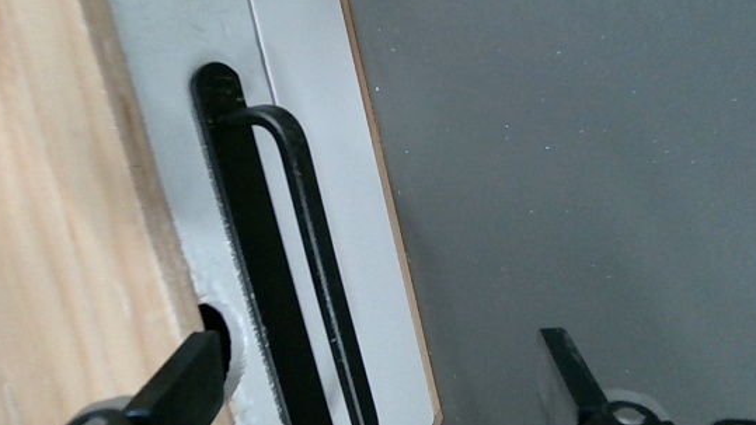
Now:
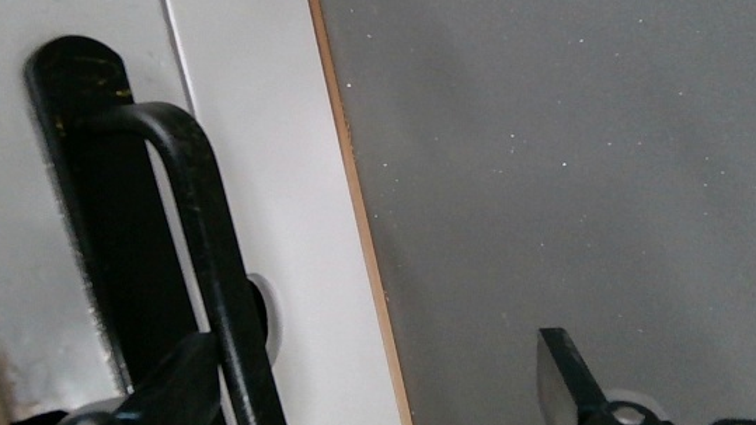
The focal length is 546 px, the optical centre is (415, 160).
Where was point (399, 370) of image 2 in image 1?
[417, 319]
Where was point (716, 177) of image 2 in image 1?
[663, 157]
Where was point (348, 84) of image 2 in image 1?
[376, 88]
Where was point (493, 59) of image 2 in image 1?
[490, 68]
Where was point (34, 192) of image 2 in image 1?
[196, 164]
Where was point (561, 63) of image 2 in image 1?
[544, 71]
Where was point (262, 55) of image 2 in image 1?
[317, 68]
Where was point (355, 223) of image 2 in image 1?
[383, 199]
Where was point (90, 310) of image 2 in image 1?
[227, 242]
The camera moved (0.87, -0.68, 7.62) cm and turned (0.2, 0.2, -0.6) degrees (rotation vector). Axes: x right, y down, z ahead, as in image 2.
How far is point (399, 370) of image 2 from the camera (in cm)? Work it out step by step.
Same point in image 1: (417, 319)
Lens distortion: small
Without the rotation = (417, 319) rotated by (-0.2, -0.2, 0.6) degrees = (413, 321)
Parallax in y = 321 - 370 = -49 px
Pixels from centre = 321 - 160 = 161 px
Depth = (focal length * move down - pixels from centre * move ahead) / parallax = (546 * (-0.68) - 161 * 7.62) / (-49) = (-371.28 - 1226.82) / (-49) = -1598.1 / (-49) = 32.6 cm
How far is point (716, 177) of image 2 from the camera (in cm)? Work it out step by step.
Same point in image 1: (663, 157)
Lens distortion: small
Without the rotation = (663, 157) rotated by (-0.2, -0.2, 0.6) degrees = (661, 161)
Parallax in x = 661 - 716 = -55 px
Pixels from centre = 661 - 415 = 246 px
Depth = (focal length * move right - pixels from centre * move ahead) / parallax = (546 * 0.87 - 246 * 7.62) / (-55) = (475.02 - 1874.52) / (-55) = -1399.5 / (-55) = 25.4 cm
